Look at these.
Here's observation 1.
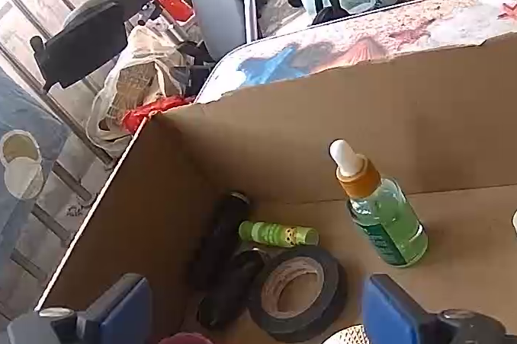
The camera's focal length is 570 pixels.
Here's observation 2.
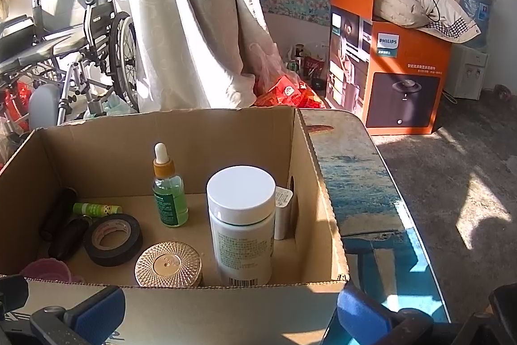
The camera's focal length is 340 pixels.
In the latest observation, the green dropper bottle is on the left.
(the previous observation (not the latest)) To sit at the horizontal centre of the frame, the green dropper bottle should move left.
